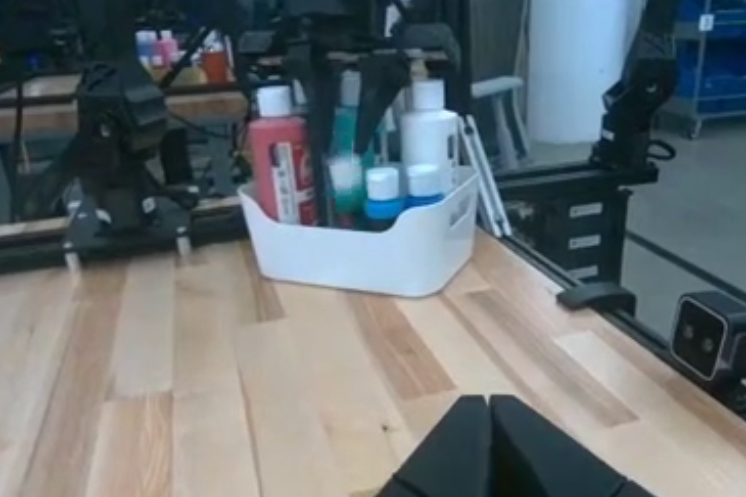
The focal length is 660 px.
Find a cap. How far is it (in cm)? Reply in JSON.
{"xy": [272, 97], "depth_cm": 55.5}
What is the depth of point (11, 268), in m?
0.658
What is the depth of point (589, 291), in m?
0.548
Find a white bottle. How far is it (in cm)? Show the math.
Location: (430, 123)
Opposite edges: (430, 80), (430, 164)
Span in pixels = 164 − 80 = 84 px
Real span ≈ 7.0 cm
Depth = focal length × real span / span in pixels = 660 × 7.0 / 84 = 55.0 cm
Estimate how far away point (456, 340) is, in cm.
49.4
